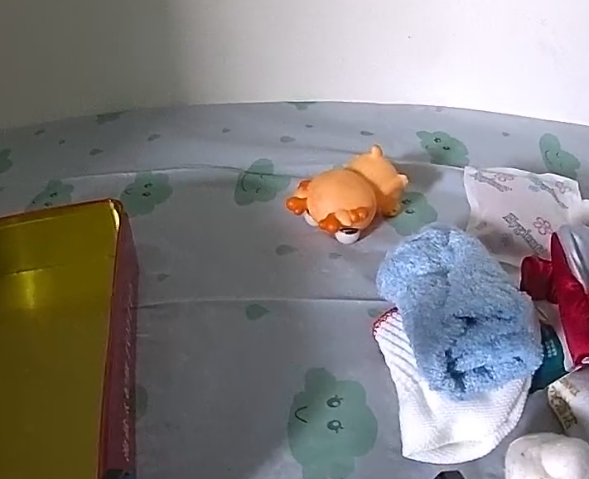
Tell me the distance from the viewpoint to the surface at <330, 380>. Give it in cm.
26.1cm
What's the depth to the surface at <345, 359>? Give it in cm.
27.2cm
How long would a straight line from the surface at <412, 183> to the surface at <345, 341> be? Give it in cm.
18.6cm
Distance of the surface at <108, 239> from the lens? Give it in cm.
32.9cm
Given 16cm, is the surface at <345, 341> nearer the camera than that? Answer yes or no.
no
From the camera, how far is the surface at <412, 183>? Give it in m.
0.420m
